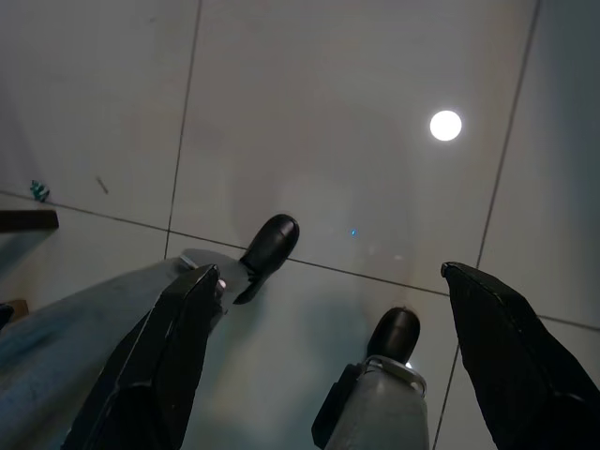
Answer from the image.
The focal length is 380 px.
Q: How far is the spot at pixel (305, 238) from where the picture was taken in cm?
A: 67.1 cm
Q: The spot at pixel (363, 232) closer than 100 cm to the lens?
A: yep
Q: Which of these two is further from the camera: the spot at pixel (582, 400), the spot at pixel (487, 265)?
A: the spot at pixel (487, 265)
